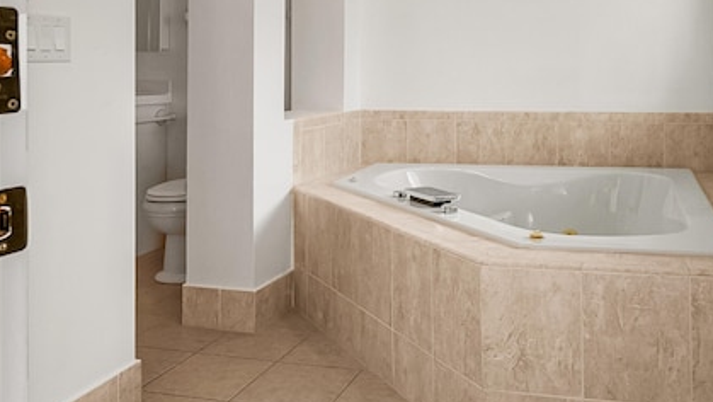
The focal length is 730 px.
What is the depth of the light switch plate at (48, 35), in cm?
183.9
